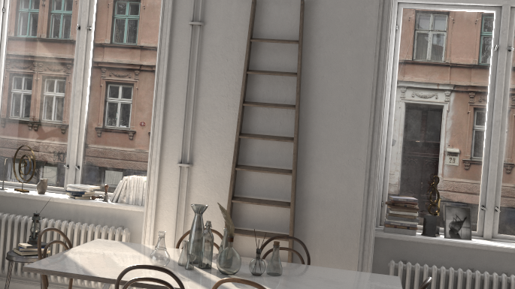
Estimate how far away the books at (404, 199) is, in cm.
542.0
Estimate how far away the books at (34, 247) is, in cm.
551.6
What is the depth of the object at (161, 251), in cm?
422.7
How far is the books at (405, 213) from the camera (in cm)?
541.3
